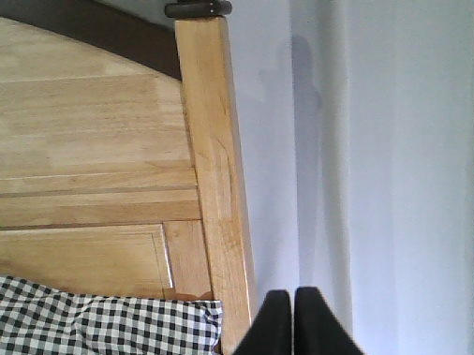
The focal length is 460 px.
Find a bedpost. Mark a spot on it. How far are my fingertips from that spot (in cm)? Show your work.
Where the fingertips would meet: pixel (292, 321), depth ≈ 12.0 cm
Bedpost: pixel (217, 187), depth ≈ 70.1 cm
Ahead = object depth - fingertip depth = 70.1 - 12.0 = 58.1 cm
Right of the fingertips ≈ -11.1 cm
Down from the fingertips ≈ -5.7 cm
Distance = √(ahead² + right² + down²) = √(58.1² + (-11.1)² + (-5.7)²) = 59.4 cm
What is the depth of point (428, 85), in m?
0.762
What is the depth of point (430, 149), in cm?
78.8
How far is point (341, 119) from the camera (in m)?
0.731
